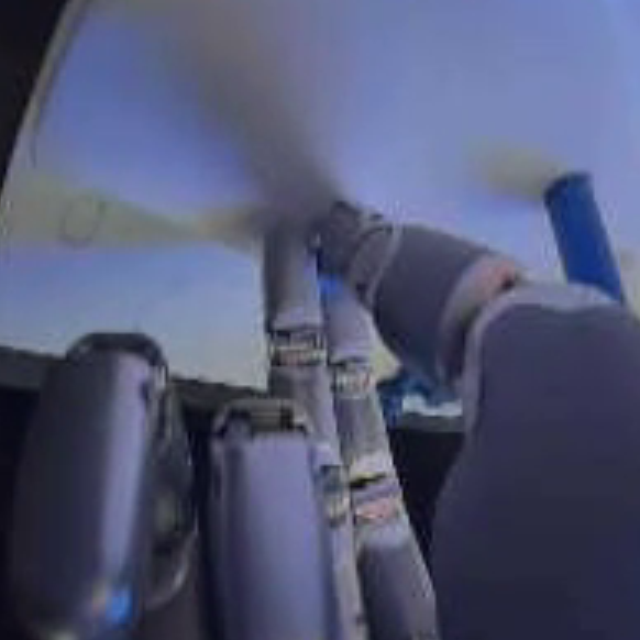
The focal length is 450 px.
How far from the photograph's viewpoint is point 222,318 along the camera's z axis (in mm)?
189

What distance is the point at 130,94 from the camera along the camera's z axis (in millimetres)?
96

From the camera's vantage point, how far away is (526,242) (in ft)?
0.536

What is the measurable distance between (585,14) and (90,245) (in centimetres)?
14.7

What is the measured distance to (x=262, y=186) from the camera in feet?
0.418

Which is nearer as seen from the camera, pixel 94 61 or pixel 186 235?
pixel 94 61

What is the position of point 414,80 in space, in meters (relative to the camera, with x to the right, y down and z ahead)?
(0.020, -0.047, 0.101)

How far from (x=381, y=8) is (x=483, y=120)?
0.141 ft

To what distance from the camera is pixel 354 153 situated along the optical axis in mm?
120

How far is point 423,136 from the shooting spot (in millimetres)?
116

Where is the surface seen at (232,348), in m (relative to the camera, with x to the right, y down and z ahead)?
(-0.042, 0.010, 0.213)

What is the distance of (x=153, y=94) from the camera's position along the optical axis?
3.84 inches

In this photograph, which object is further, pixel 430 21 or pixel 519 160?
pixel 519 160

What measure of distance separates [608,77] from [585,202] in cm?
3.1

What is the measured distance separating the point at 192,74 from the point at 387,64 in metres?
0.043

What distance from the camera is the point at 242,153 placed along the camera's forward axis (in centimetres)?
11.6

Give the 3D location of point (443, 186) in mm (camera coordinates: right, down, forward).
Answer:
(37, -34, 134)

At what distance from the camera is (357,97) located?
0.342 feet

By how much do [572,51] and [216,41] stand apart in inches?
3.28

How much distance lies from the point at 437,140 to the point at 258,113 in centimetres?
4.8
